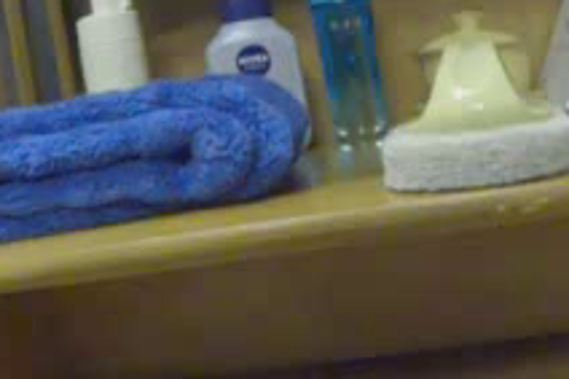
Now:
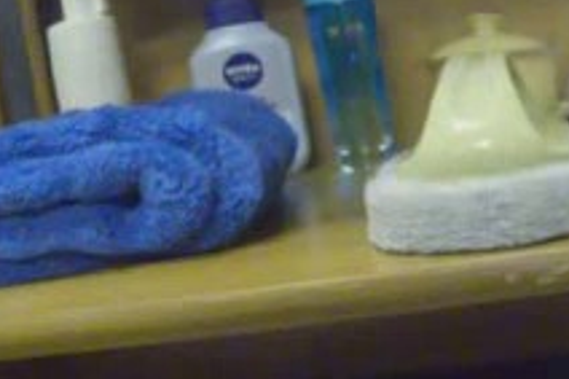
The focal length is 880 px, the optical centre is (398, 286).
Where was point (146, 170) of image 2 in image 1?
[199, 131]
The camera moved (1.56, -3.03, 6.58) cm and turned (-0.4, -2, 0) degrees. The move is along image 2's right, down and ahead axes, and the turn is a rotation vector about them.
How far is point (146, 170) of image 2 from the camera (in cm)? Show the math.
Same point in image 1: (199, 131)
Lens distortion: too large to triangulate
Depth ≈ 28.8 cm
